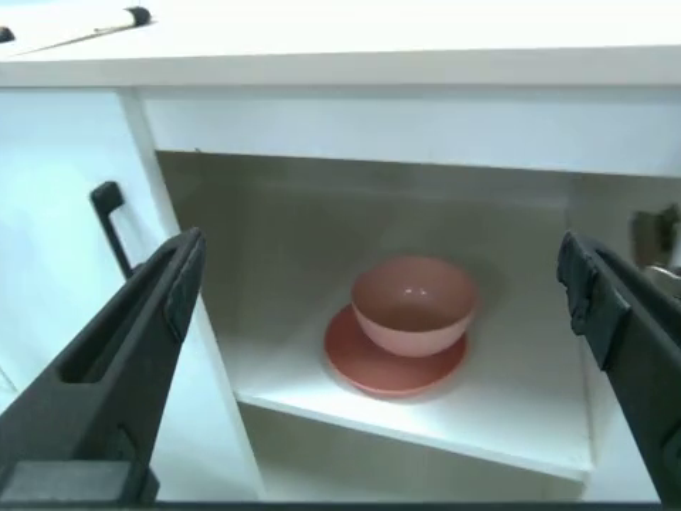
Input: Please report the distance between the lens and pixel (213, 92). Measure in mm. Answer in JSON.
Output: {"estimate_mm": 301}
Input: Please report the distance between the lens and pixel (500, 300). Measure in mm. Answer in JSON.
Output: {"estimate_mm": 596}
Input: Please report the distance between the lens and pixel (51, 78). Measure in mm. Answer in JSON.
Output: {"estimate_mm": 322}
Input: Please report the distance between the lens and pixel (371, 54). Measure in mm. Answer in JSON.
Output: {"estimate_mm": 239}
